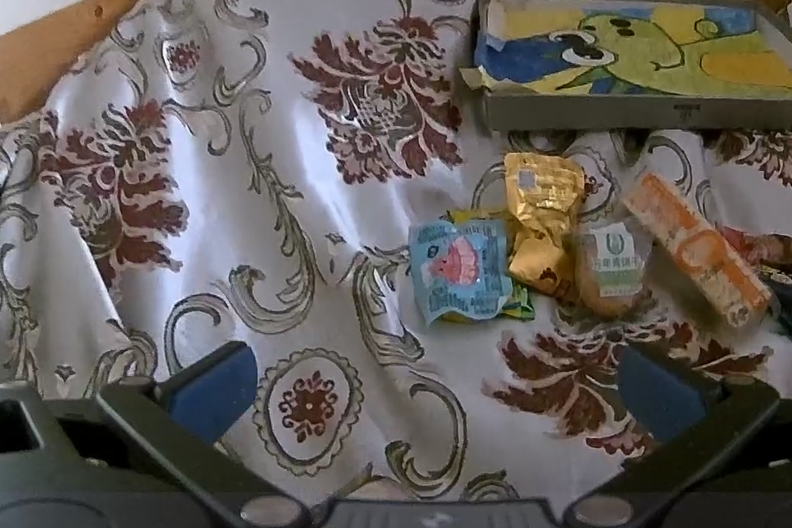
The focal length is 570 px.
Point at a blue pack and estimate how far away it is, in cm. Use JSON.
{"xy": [461, 274], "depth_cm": 35.9}
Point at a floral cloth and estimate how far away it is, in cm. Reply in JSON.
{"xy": [232, 171], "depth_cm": 40.1}
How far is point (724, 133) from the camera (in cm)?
44.9
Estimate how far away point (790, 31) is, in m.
0.535
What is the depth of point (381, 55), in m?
0.494
